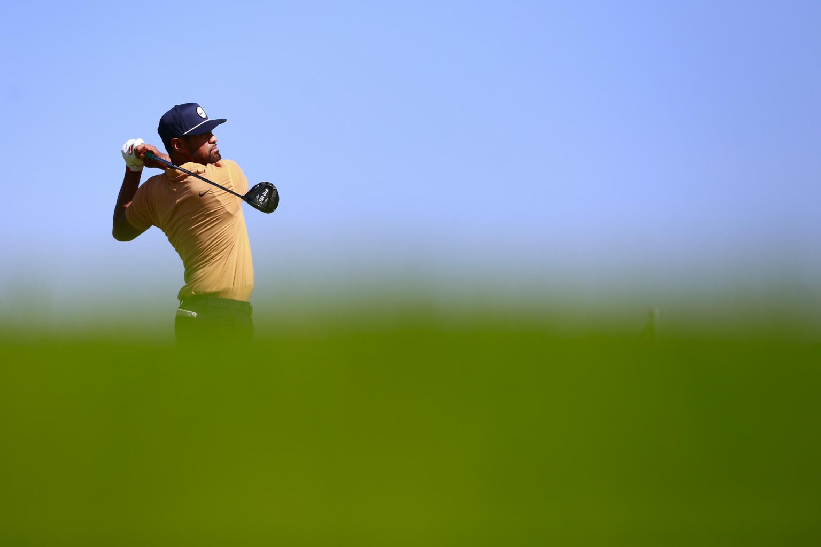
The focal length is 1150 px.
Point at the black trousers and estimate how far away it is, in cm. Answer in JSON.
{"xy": [214, 321], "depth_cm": 417.7}
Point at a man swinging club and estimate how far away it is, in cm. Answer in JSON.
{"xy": [194, 222], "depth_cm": 429.1}
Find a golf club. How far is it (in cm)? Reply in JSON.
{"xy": [252, 197], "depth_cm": 439.9}
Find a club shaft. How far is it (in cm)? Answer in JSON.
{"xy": [188, 172], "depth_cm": 421.0}
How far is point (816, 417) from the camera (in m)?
1.984
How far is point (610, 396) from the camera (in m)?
1.994
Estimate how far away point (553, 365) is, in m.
2.007
